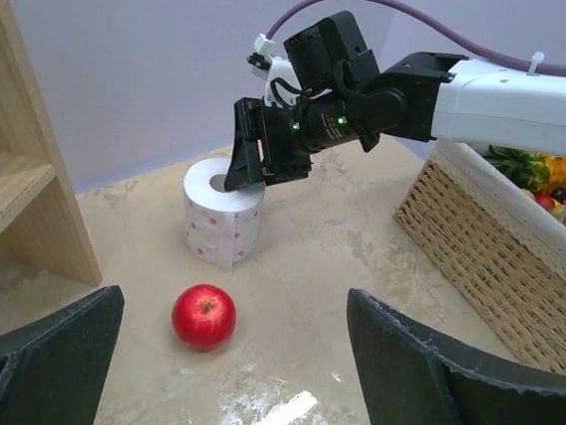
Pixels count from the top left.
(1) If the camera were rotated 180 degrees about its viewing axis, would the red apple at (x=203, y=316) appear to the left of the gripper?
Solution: No.
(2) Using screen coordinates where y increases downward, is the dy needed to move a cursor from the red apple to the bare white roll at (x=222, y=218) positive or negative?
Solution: Negative.
